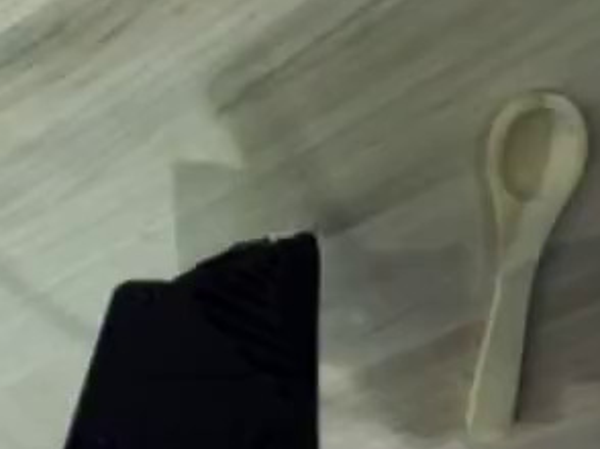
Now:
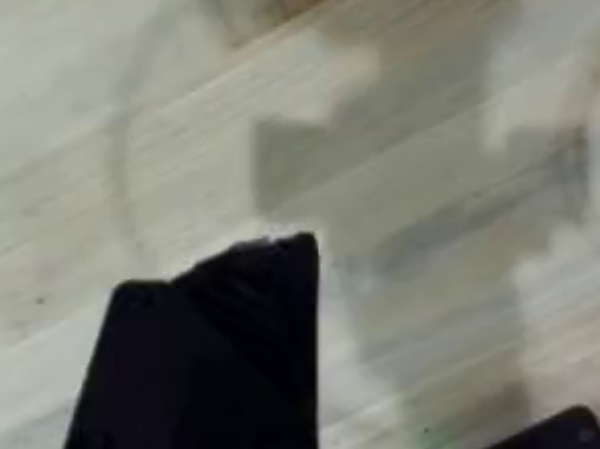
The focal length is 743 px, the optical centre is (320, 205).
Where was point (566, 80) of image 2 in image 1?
out of view
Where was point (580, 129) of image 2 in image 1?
out of view
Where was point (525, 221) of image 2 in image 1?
out of view
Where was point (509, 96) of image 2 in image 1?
out of view
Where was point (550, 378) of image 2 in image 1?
out of view
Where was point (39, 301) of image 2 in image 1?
out of view
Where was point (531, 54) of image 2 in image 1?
out of view
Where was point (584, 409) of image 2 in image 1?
out of view
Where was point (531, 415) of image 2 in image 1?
out of view
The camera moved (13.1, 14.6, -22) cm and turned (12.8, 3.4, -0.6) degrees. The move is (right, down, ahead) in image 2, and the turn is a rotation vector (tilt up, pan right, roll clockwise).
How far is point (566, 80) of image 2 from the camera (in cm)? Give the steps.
Match in image 1: out of view, so can't triangulate
Depth ≈ 42.4 cm
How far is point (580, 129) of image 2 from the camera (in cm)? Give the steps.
Match in image 1: out of view, so can't triangulate
Depth ≈ 42.9 cm
